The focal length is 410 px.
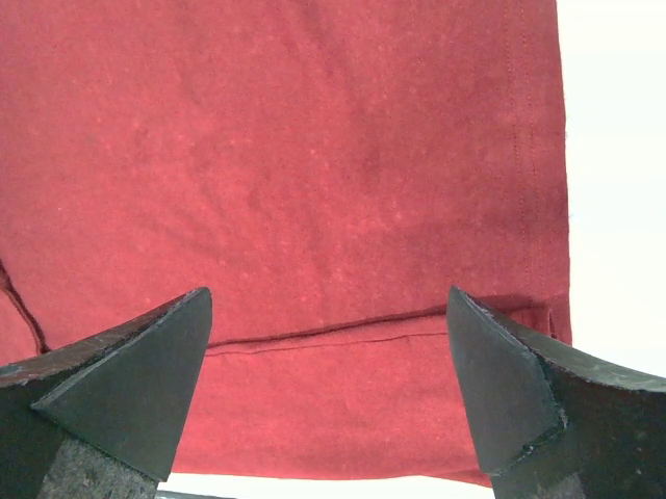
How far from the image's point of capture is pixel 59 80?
0.247 m

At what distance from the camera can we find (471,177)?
0.676 ft

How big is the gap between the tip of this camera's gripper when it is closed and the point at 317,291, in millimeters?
102

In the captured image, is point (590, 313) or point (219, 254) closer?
point (590, 313)

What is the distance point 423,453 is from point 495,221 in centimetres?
16.4

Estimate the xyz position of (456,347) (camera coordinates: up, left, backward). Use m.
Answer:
(-0.033, -0.038, -0.135)

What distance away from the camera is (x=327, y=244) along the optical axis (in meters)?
0.238

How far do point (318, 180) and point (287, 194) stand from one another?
21 mm

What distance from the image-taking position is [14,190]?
0.934 feet

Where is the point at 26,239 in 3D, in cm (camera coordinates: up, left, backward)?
(0.6, 23.1, -29.7)

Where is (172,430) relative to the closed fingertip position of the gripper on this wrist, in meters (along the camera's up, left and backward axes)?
(-0.034, 0.043, 0.033)

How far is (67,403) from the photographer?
0.072 m

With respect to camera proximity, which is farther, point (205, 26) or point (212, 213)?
point (212, 213)

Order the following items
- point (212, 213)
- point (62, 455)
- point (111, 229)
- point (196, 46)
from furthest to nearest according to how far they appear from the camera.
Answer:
point (111, 229)
point (212, 213)
point (196, 46)
point (62, 455)

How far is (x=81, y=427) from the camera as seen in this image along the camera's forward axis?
7.6cm

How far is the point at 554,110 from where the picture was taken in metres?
0.188

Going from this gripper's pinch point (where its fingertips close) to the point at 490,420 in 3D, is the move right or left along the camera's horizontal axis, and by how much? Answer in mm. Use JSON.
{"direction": "right", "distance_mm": 44}

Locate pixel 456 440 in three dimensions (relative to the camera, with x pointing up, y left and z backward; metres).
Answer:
(-0.123, -0.073, -0.260)

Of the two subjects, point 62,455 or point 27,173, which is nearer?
point 62,455

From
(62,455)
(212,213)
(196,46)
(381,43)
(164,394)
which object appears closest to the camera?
(62,455)

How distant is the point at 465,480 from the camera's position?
267mm

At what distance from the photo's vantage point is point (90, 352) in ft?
0.283

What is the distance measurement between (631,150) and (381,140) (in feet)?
0.379

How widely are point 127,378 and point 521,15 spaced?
0.204 metres

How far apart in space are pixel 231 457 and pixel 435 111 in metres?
0.290

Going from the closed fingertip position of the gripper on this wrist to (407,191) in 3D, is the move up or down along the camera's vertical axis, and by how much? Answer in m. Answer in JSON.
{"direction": "up", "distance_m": 0.048}
